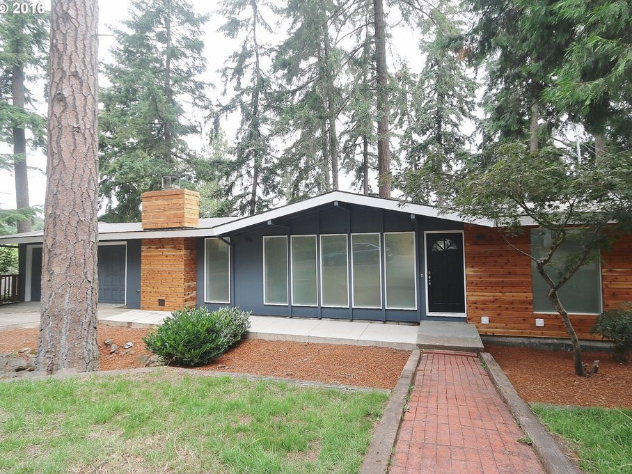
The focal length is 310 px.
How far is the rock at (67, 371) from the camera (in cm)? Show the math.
Edge pixels: (54, 372), (80, 371)
True size ≈ 31.9 cm
Size in pixels = √((80 − 54)² + (372 − 371)²) = 26 px
Distance from the camera = focal length × true size / size in pixels = 310 × 31.9 / 26 = 380.3 cm
